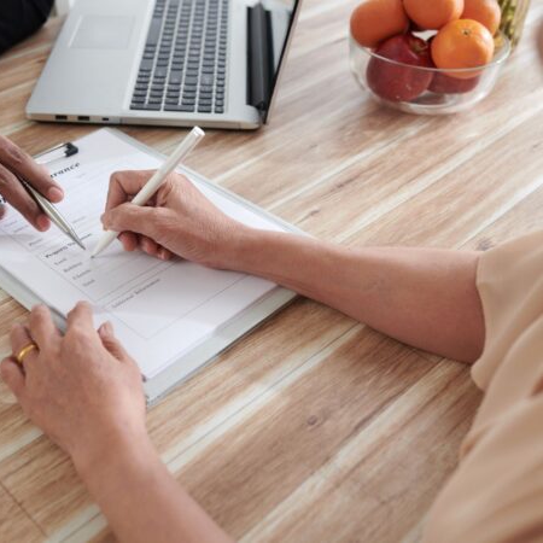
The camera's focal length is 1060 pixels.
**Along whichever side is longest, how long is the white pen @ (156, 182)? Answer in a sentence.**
At its longest, the white pen @ (156, 182) measures roughly 15.1cm.

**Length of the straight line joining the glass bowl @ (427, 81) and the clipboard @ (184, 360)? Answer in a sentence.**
The vector from the glass bowl @ (427, 81) to the clipboard @ (184, 360) has a length of 47.3cm.

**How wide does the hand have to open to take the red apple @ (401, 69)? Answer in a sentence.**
The width of the red apple @ (401, 69) is 7.7cm.

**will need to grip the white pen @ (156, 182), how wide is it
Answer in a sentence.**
To fit around the white pen @ (156, 182), the fingers should spread 1.1cm.

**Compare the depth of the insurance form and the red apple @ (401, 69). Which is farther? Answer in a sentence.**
Between the insurance form and the red apple @ (401, 69), the one lying at greater depth is the red apple.

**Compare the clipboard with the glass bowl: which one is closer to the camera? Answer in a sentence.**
When the clipboard and the glass bowl are compared by distance to the camera, the closer is the clipboard.

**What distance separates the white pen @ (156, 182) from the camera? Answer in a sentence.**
From the lens, the white pen @ (156, 182) is about 96.5cm away.

